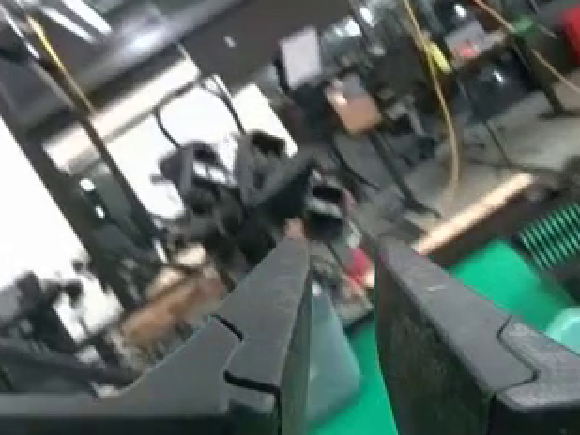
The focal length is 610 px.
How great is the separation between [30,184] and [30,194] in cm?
4.4

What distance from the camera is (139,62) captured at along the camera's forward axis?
4626mm

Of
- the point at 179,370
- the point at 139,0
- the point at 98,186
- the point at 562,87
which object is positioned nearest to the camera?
the point at 179,370

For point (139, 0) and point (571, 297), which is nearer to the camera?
point (571, 297)

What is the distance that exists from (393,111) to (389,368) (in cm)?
438.3

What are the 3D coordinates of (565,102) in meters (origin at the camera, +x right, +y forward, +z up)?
(2.192, 4.762, 0.916)

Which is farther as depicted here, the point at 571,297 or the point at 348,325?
the point at 348,325

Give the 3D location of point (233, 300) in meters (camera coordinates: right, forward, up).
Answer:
(-0.007, 0.082, -0.011)

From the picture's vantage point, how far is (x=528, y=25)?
15.502 feet

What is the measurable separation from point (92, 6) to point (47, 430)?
16.239 ft

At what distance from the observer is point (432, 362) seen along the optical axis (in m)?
0.080

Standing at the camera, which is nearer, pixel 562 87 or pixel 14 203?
pixel 14 203

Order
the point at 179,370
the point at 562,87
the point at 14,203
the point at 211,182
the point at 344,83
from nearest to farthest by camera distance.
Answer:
the point at 179,370 < the point at 211,182 < the point at 14,203 < the point at 344,83 < the point at 562,87

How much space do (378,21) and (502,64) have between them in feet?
3.474

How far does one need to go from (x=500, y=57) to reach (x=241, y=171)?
4652 millimetres

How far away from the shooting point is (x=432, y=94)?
450.5cm

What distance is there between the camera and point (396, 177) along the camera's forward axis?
14.747 ft

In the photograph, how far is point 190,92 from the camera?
449.6 cm

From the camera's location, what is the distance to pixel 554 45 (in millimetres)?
4946

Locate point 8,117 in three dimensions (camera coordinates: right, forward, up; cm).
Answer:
(-134.3, 289.4, 48.0)

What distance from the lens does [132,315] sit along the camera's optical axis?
2.052 metres

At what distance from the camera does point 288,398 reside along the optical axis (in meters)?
0.070

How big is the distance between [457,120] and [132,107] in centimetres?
255.7
